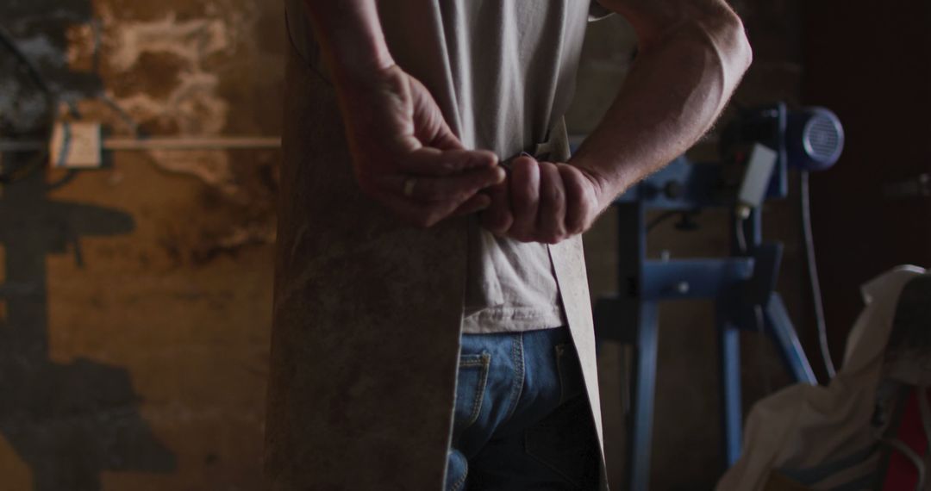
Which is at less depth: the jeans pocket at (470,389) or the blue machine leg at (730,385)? The jeans pocket
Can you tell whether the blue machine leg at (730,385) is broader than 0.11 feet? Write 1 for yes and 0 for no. 1
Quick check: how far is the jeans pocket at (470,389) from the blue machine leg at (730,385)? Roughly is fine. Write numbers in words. Five feet
